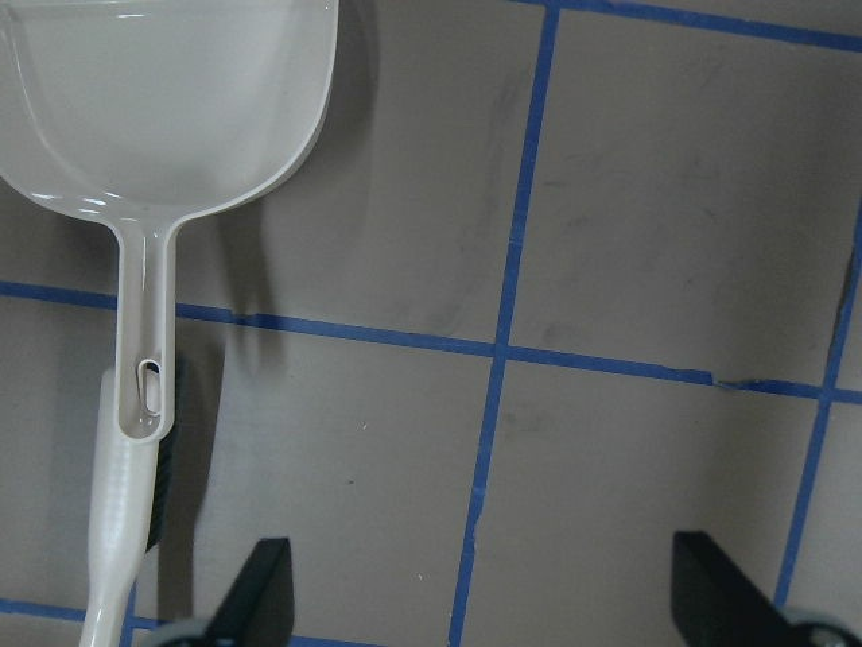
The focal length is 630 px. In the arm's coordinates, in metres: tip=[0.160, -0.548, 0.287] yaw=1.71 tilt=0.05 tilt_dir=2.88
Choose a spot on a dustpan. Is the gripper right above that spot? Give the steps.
Dustpan: at (160, 93)
Where the gripper would land: (446, 384)
Error right in the image ≈ -0.187 m
Error up in the image ≈ 0.202 m
Image right, in the arm's axes = (cos(yaw), sin(yaw)) = (cos(1.71), sin(1.71)) = (-0.139, 0.990)
Image up, in the arm's axes = (-sin(yaw), cos(yaw)) = (-0.990, -0.139)
Move = error right · image right + error up · image up = -0.187 · (-0.139, 0.990) + 0.202 · (-0.990, -0.139) = (-0.174, -0.213) m
Goal = tip + move = (0.160, -0.548) + (-0.174, -0.213) = (-0.014, -0.761) m
Length of the move = √((-0.174)² + (-0.213)²) = 0.275 m
Lined up (within 0.02 m)? 0.275 ≥ 0.02, so no
